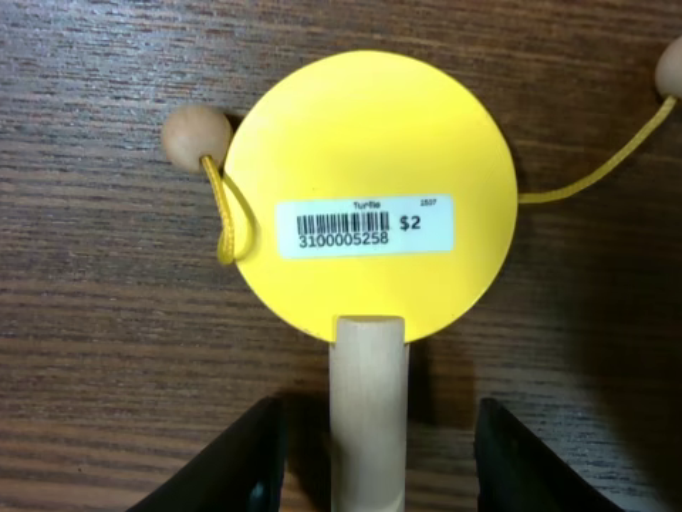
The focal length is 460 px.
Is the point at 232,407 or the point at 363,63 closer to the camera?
the point at 363,63

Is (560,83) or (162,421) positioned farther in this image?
(162,421)

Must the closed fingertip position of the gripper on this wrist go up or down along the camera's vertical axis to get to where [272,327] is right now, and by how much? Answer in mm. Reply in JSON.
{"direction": "up", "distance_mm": 19}

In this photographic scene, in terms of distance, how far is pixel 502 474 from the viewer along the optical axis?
7.3cm

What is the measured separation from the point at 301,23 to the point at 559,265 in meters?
0.066

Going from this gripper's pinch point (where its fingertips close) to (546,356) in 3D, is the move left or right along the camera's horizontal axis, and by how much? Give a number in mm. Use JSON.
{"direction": "right", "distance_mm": 35}

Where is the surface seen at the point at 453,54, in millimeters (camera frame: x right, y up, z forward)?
(20, 36, 80)

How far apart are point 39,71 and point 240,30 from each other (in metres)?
0.037

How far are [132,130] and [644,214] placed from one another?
98mm

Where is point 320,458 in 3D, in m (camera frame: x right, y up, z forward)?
(-0.004, -0.045, 0.103)

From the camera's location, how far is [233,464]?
6.8 cm

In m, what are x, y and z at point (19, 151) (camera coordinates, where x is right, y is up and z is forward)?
(-0.059, 0.019, 0.090)

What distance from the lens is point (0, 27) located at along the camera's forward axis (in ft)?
0.278

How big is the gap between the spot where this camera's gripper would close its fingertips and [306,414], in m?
0.016

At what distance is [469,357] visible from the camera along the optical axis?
0.095m

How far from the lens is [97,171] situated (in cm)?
9.0

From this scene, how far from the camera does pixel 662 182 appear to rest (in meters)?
0.083

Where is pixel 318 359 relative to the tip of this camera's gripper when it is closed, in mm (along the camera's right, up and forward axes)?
(-12, 13, 2)

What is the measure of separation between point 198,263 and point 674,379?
0.103 meters

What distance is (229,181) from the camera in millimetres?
79

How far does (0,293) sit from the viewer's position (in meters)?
0.098

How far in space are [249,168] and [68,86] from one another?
0.038m

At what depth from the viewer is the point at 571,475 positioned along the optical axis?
0.198 feet

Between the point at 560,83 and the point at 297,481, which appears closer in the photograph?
the point at 560,83

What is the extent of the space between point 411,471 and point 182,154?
82 mm
